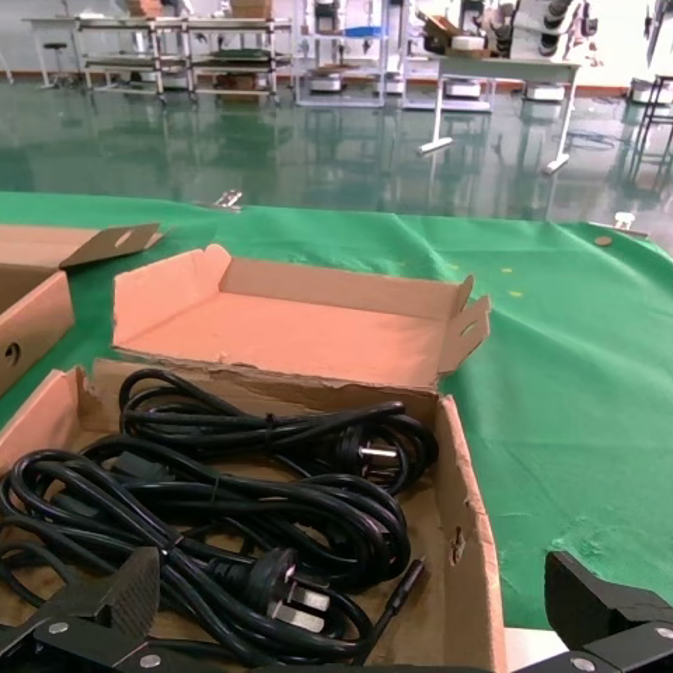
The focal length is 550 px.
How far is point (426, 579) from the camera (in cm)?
27.4
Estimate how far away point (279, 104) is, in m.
4.70
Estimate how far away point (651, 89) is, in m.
4.04
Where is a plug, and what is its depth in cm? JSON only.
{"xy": [268, 588], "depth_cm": 23.2}
